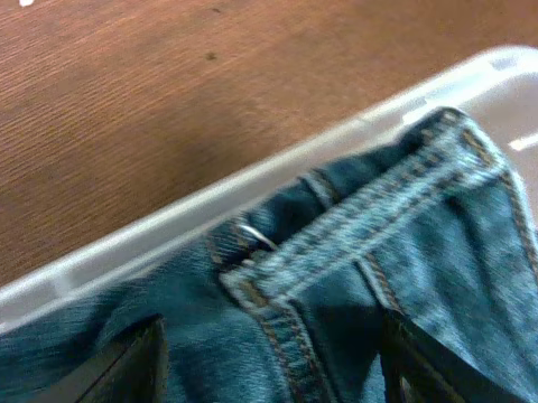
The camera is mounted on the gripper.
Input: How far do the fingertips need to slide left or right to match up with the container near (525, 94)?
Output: 7.6 inches to the right
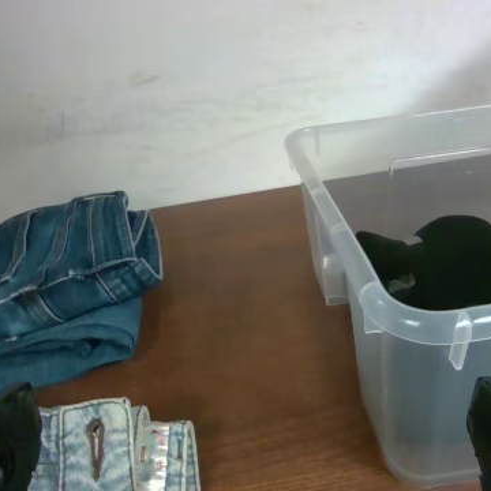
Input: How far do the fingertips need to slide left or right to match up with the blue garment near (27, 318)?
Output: 7.0 inches to the left
